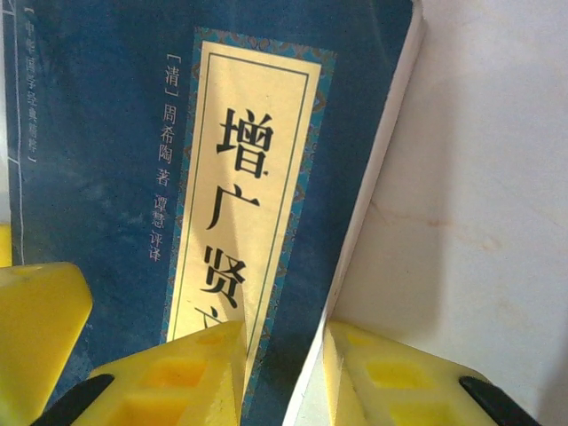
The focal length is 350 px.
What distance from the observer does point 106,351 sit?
12.3cm

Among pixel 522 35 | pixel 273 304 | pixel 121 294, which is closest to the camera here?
pixel 522 35

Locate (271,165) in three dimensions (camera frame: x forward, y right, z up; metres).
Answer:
(0.076, -0.002, 0.010)

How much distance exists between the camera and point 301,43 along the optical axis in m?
0.066

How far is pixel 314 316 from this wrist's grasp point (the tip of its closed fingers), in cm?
1.8

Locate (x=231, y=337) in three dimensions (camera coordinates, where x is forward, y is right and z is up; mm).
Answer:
(79, -12, -28)

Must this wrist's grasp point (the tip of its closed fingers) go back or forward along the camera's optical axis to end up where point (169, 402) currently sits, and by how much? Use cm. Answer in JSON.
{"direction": "back", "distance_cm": 3.5}

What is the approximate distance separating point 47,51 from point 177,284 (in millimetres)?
81

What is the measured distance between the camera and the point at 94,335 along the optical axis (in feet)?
0.411

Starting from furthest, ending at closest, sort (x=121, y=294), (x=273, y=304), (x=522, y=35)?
(x=121, y=294) > (x=273, y=304) > (x=522, y=35)

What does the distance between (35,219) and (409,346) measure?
134 millimetres

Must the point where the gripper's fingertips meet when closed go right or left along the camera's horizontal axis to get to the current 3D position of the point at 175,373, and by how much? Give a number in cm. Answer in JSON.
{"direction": "left", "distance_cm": 2.4}

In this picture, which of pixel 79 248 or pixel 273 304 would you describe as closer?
pixel 273 304

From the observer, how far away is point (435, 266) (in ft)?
0.247

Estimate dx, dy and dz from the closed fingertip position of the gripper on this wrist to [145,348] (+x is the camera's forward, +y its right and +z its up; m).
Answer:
(0.019, -0.046, -0.011)

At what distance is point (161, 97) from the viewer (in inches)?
3.42

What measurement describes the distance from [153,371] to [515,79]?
0.087m

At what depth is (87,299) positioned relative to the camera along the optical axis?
9.9 cm

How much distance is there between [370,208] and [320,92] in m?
0.028

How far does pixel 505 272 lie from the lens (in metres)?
0.069

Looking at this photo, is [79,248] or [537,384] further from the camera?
[79,248]

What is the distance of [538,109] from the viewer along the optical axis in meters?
0.062

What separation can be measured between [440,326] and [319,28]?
67 millimetres

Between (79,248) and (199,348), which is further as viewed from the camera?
(79,248)

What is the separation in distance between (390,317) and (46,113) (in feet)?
0.394

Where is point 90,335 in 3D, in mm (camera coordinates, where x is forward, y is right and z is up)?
(126, -70, -45)

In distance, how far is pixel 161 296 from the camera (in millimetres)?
104
